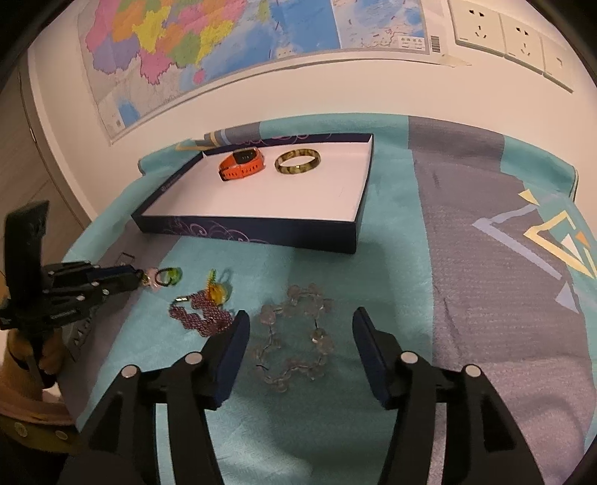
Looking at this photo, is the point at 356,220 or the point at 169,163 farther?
the point at 169,163

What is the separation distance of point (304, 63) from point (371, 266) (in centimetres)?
33.5

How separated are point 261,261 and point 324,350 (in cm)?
9.2

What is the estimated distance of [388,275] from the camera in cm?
15.3

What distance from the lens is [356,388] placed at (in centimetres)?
10.8

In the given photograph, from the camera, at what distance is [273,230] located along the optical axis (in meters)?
0.181

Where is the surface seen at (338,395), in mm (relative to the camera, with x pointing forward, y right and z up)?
(107, 21, -75)

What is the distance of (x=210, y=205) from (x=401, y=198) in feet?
0.727

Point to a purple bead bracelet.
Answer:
[199, 315]

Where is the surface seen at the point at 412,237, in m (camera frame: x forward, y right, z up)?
(0.172, 0.092, 0.017)

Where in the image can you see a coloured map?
(178, 49)

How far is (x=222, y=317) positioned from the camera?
154mm

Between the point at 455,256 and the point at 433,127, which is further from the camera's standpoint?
the point at 433,127

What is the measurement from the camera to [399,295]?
14.1cm

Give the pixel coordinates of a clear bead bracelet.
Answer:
(294, 341)

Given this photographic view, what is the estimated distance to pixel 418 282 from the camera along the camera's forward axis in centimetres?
14.4

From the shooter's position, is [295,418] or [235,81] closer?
[295,418]

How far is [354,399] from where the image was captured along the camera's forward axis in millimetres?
104

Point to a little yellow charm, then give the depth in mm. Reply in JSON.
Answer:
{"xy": [218, 291], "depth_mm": 161}

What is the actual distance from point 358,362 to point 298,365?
0.114 feet

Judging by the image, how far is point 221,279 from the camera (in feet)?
0.598
